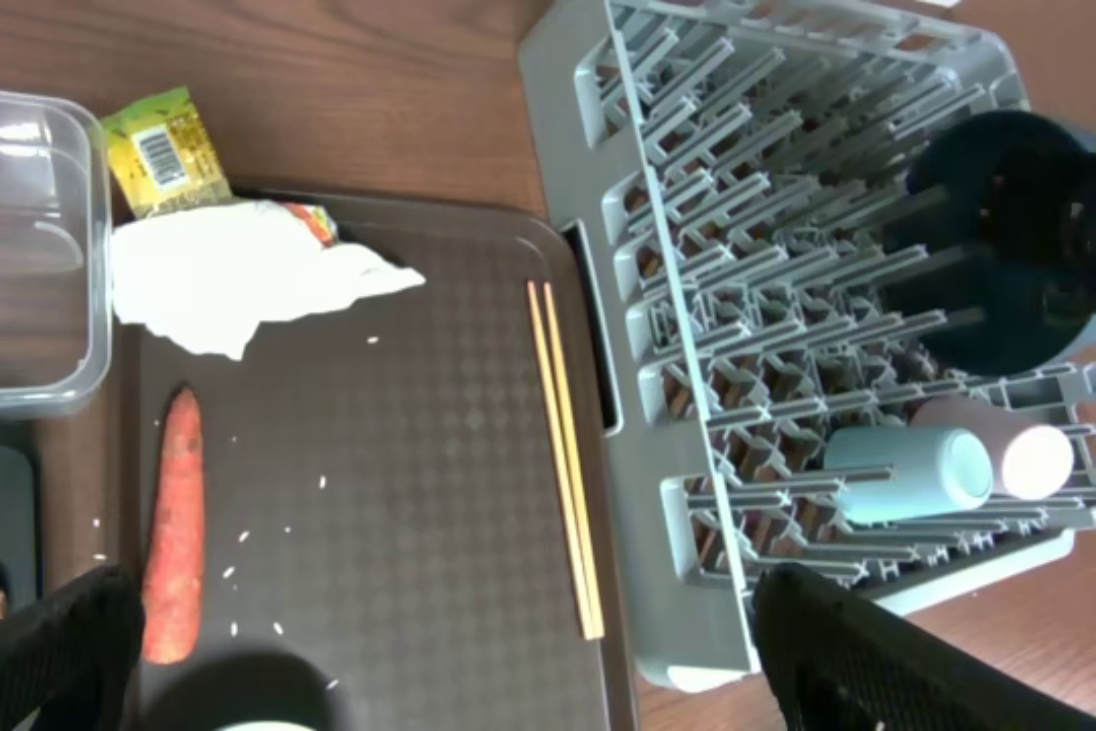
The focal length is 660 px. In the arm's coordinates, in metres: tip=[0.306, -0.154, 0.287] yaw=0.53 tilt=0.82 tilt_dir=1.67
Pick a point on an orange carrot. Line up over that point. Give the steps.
Orange carrot: pixel (173, 571)
Spot straight below the gripper: (227, 558)
Gap right in the picture ≈ -0.028 m
Gap up in the picture ≈ -0.006 m
Picture right, in the arm's axes = (cos(yaw), sin(yaw)) = (cos(0.53), sin(0.53)) = (0.863, 0.506)
Picture up, in the arm's axes = (-sin(yaw), cos(yaw)) = (-0.506, 0.863)
Move = gap right × picture right + gap up × picture up = -0.028 × (0.863, 0.506) + (-0.006) × (-0.506, 0.863) = (-0.021, -0.019) m
Target = tip + move = (0.306, -0.154) + (-0.021, -0.019) = (0.285, -0.173) m
Length of the move = √((-0.021)² + (-0.019)²) = 0.028 m
Already lined up (within 0.02 m)? 0.028 ≥ 0.02, so no
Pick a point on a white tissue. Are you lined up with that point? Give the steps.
White tissue: pixel (224, 267)
Spot straight below the gripper: (227, 558)
Gap right in the picture ≈ -0.020 m
Gap up in the picture ≈ 0.150 m
Picture right, in the arm's axes = (cos(yaw), sin(yaw)) = (cos(0.53), sin(0.53)) = (0.863, 0.506)
Picture up, in the arm's axes = (-sin(yaw), cos(yaw)) = (-0.506, 0.863)
Move = gap right × picture right + gap up × picture up = -0.020 × (0.863, 0.506) + 0.150 × (-0.506, 0.863) = (-0.093, 0.119) m
Target = tip + move = (0.306, -0.154) + (-0.093, 0.119) = (0.213, -0.035) m
Length of the move = √((-0.093)² + 0.119²) = 0.151 m
Lined up (within 0.02 m)? 0.151 ≥ 0.02, so no
